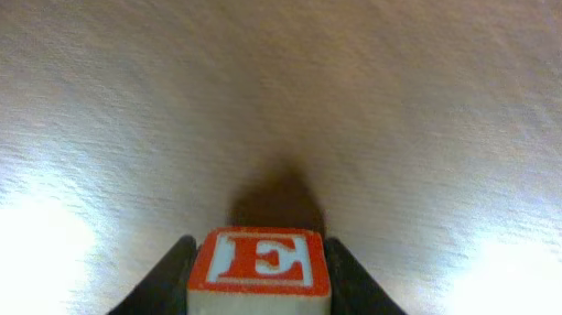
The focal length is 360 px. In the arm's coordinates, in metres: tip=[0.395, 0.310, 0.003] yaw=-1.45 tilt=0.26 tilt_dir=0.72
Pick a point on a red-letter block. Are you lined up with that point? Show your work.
Red-letter block: at (258, 280)
Going straight down, the gripper lands at: (256, 255)
Gap right in the picture: about 0.004 m
Gap up in the picture: about 0.008 m (measured parallel to the ground, though from here the point appears below the landing spot)
Picture right, in the arm's axes = (cos(yaw), sin(yaw)) = (cos(-1.45), sin(-1.45)) = (0.121, -0.993)
Picture up, in the arm's axes = (-sin(yaw), cos(yaw)) = (0.993, 0.121)
Move = gap right * picture right + gap up * picture up = 0.004 * (0.121, -0.993) + 0.008 * (0.993, 0.121) = (0.008, -0.003) m
Goal = tip + move = (0.395, 0.310) + (0.008, -0.003) = (0.403, 0.307) m
Length of the move = sqrt(0.008^2 + (-0.003)^2) = 0.009 m
Lined up (within 0.02 m)? 0.009 < 0.02, so yes
